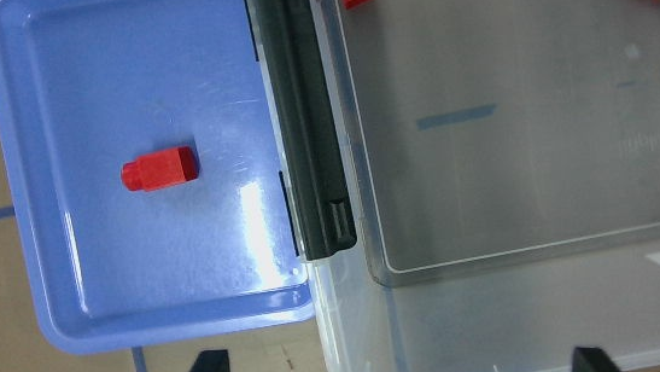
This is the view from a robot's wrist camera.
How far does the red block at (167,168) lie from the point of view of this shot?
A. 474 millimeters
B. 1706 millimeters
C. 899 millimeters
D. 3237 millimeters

A

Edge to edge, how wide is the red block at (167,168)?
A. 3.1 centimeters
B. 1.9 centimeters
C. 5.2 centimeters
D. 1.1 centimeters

A

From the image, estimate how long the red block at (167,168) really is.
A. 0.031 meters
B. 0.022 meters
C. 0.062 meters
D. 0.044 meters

C

